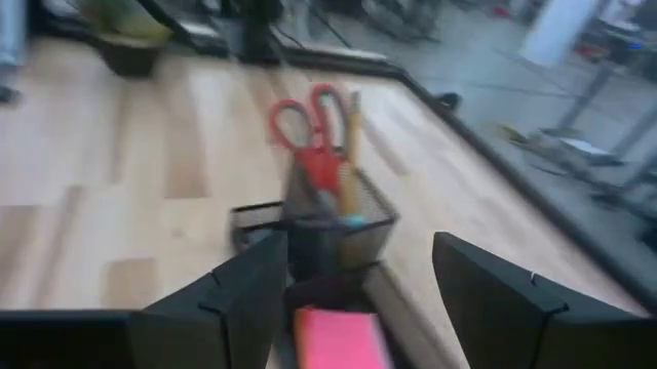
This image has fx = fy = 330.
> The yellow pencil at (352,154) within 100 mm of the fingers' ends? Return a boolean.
false
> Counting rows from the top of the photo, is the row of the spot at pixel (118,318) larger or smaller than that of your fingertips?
larger
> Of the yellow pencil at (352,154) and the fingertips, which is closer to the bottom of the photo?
the fingertips
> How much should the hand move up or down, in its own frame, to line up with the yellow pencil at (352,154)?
23 mm down
